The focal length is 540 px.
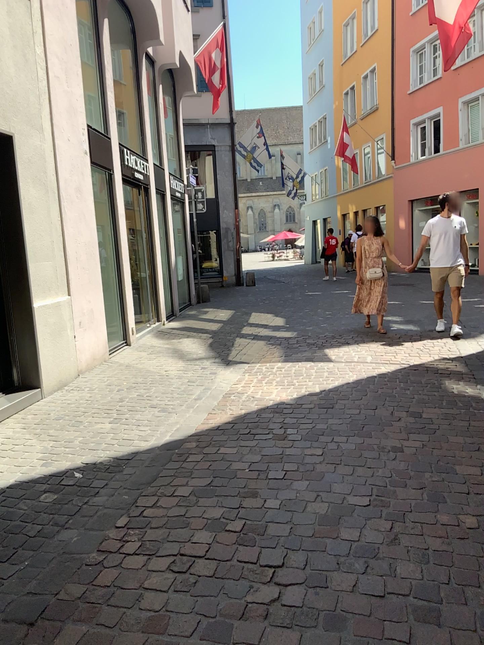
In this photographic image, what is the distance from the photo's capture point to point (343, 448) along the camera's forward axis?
341 cm

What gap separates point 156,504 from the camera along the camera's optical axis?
9.37 feet

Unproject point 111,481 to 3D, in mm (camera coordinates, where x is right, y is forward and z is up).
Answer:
(-778, 3176, -946)

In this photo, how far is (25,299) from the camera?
4969 millimetres

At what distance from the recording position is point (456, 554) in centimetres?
227

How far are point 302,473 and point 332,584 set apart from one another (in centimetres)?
99

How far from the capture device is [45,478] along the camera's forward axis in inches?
126

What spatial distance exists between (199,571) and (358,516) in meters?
0.82

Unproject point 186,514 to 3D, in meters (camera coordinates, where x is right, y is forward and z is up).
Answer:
(-0.28, 2.71, -0.97)

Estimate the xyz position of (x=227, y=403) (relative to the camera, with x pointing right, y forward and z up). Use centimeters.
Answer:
(-15, 493, -75)

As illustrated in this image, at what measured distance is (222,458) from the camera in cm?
338

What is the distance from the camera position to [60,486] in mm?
3117

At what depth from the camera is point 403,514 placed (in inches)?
102

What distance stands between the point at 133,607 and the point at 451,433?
240 centimetres

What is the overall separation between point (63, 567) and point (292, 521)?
1.05m

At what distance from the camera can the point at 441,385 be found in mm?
4723
